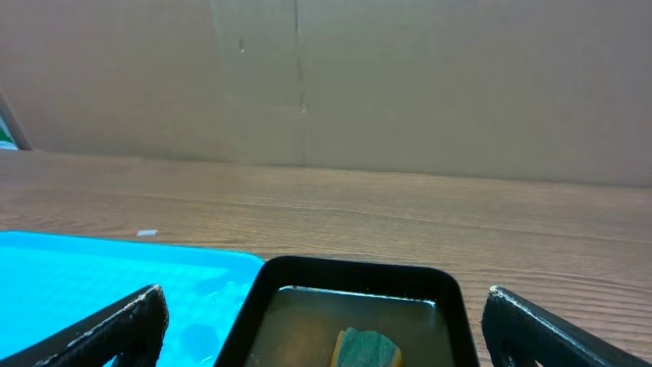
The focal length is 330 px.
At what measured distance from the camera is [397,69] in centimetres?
54.4

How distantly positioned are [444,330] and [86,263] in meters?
0.411

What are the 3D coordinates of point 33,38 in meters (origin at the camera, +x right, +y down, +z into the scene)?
(-0.585, -0.290, 0.661)

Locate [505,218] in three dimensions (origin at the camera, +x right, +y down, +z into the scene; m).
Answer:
(0.264, 0.053, 0.474)

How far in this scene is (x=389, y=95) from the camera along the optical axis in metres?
0.566

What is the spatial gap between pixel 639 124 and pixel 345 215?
19.03 inches

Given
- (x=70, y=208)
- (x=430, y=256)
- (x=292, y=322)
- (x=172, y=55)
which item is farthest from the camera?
(x=172, y=55)

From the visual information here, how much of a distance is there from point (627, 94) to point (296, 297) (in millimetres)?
571

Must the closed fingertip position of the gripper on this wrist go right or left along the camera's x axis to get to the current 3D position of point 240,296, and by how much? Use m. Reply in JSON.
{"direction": "left", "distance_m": 0.085}

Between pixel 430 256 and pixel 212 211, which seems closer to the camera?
pixel 430 256

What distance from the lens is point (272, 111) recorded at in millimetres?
621

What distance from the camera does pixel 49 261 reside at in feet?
1.320

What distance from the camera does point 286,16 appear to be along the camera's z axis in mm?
537

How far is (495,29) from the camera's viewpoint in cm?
49.0

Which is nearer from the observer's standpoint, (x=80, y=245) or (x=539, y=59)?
(x=80, y=245)

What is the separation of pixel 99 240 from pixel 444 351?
1.383 feet

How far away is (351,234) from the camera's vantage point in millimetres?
445

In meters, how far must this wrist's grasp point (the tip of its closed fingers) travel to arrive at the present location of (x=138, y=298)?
0.048

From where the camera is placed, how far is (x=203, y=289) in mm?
354

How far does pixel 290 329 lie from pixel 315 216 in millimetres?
208

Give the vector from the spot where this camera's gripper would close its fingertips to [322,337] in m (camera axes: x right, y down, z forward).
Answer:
(0.000, 0.104, 0.200)

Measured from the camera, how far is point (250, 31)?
55.8cm

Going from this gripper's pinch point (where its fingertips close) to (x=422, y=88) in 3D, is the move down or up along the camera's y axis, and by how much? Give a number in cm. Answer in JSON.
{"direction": "up", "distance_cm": 19.2}

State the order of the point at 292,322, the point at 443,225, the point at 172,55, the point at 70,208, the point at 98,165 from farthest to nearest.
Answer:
the point at 98,165
the point at 172,55
the point at 70,208
the point at 443,225
the point at 292,322

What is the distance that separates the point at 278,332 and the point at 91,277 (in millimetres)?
238

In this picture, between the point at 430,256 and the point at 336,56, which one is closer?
the point at 430,256

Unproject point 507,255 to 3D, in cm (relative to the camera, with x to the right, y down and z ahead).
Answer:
(22.4, 8.8, 39.8)
